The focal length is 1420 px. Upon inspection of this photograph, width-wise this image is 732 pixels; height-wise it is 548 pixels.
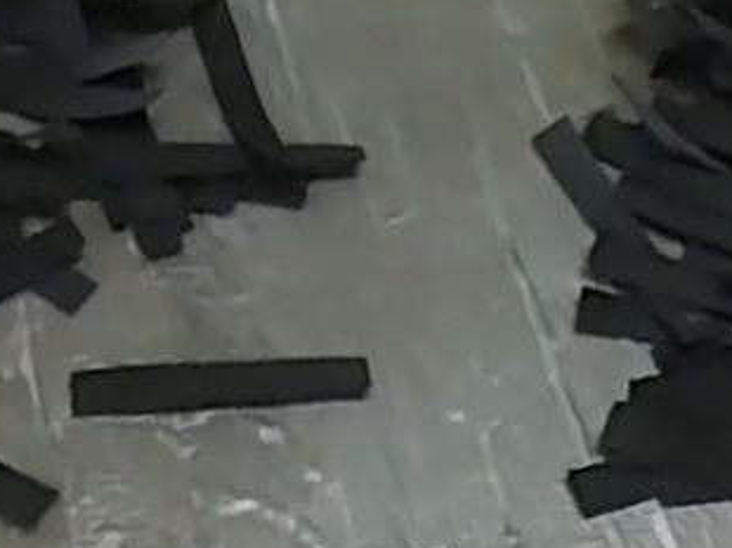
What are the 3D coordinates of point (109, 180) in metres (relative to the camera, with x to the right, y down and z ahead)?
(-0.086, -0.031, 0.471)

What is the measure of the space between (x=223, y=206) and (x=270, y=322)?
0.047 m

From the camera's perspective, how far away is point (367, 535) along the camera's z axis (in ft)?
1.366

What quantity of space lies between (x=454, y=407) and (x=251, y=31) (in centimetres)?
16.2

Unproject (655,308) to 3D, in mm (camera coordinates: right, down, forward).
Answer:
(92, 11, 463)

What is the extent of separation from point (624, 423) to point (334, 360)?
90mm

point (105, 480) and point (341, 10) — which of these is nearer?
point (105, 480)

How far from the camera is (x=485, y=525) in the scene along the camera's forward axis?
1.381ft

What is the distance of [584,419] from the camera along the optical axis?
0.440 meters

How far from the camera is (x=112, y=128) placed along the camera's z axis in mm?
480

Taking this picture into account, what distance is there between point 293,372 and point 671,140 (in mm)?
154

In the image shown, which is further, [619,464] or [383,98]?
[383,98]

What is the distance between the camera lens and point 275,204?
0.473 meters

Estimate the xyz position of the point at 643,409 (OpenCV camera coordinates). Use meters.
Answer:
(0.083, 0.041, 0.432)

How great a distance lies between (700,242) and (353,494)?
0.482ft

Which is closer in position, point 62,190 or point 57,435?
point 57,435

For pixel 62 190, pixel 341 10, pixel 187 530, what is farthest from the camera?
pixel 341 10

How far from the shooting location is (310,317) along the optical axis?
0.454 m

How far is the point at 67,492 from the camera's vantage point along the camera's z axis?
16.39 inches

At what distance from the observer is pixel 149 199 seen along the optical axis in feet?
1.539

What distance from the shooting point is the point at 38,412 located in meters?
0.429

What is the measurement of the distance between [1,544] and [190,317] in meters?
0.093

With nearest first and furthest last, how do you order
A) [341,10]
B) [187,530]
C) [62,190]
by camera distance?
[187,530] → [62,190] → [341,10]
